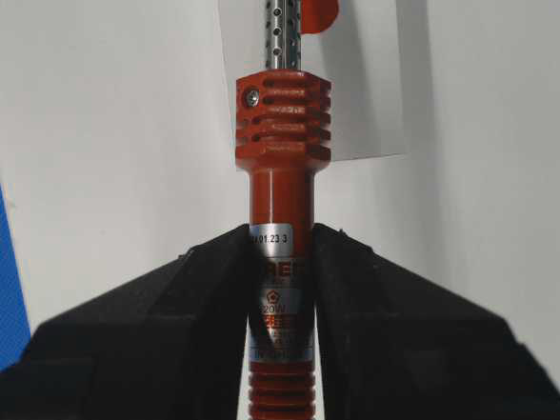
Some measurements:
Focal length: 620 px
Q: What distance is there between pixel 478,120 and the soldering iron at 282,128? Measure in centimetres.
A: 10.5
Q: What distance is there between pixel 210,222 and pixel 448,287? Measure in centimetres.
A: 9.2
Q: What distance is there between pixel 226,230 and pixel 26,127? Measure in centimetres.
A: 8.1
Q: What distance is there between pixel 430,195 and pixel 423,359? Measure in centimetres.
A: 15.9
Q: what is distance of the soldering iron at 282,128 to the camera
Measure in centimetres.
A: 14.8
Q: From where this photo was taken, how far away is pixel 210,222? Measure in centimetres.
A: 22.9
